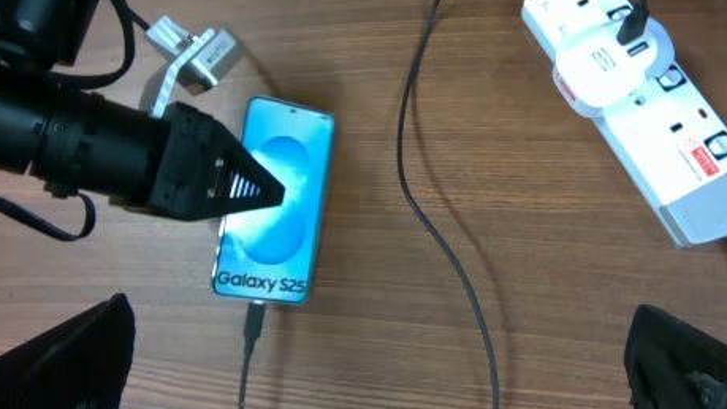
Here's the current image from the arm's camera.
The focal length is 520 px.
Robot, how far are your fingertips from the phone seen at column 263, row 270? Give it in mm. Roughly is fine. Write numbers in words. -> Two hundred eighty-three millimetres.
